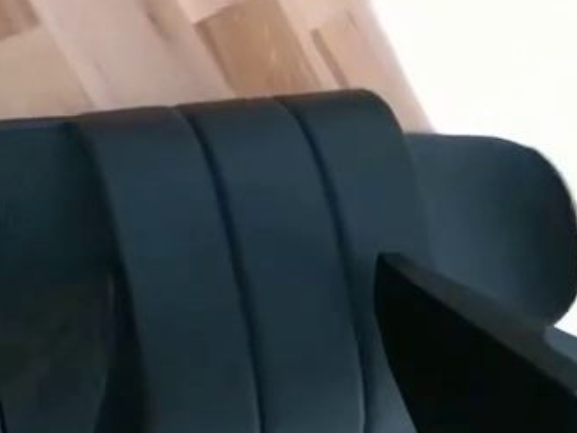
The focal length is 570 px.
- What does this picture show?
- It shows a close view of a dark blue-black object with wide, smooth bands and a rounded end, in front of a wood-patterned surface.
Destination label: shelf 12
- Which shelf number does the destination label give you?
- The label gives shelf 12.
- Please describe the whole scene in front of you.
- A dark, smooth object with wide curved bands fills most of my view, and a rounded dark part sticks out on the right. A black angular piece comes in from the lower right. Behind them are a light wood-patterned surface and a bright white area.
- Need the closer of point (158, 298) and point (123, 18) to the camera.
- Point (158, 298)
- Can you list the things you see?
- I see a dark, banded object, a black piece at the lower right, a wood-patterned surface and a bright white area.
